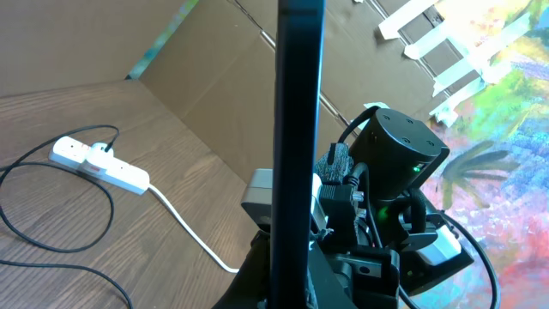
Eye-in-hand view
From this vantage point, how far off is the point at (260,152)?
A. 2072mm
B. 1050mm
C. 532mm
B
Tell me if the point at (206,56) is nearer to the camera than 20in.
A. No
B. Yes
A
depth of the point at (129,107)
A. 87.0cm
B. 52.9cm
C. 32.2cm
A
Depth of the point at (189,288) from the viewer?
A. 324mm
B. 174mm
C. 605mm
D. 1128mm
C
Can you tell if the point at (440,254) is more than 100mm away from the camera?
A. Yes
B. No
A
